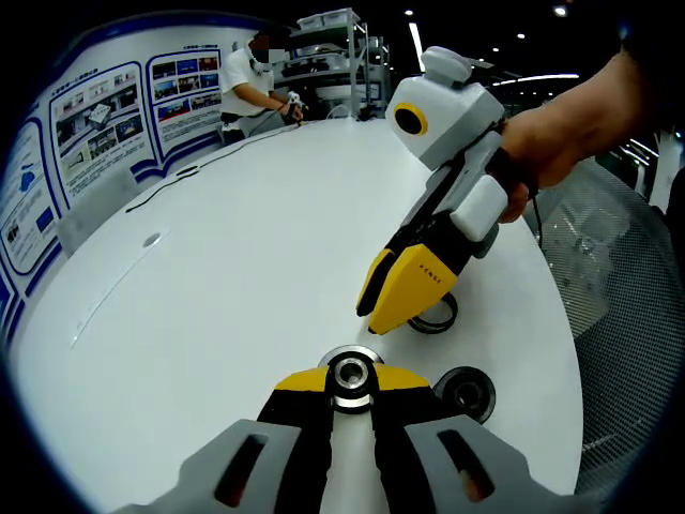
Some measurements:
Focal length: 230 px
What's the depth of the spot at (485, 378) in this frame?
About 10.7 cm
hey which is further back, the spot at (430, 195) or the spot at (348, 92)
The spot at (348, 92)
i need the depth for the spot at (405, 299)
About 10.5 cm
